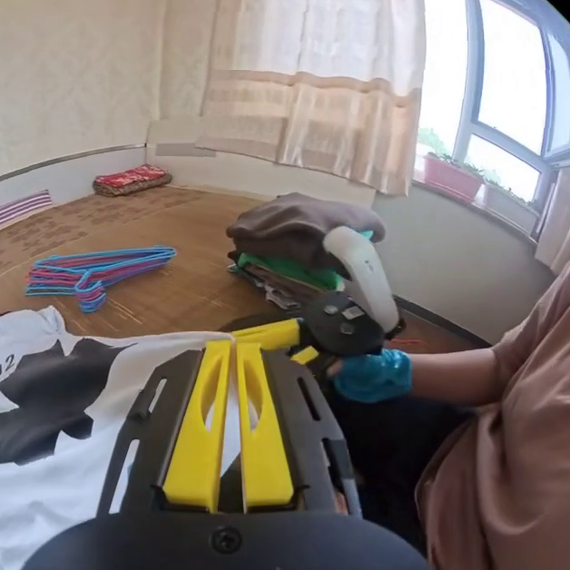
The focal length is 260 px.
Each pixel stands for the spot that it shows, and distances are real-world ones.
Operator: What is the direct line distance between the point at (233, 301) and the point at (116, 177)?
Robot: Around 196.8 centimetres.
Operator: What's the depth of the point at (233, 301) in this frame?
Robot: Close to 72.9 centimetres.
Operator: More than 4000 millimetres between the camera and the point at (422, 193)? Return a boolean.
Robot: False
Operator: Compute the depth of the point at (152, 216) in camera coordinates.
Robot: About 135.2 centimetres.
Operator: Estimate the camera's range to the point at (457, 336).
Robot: That's 189.6 centimetres.
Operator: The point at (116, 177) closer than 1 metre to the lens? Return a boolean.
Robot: False
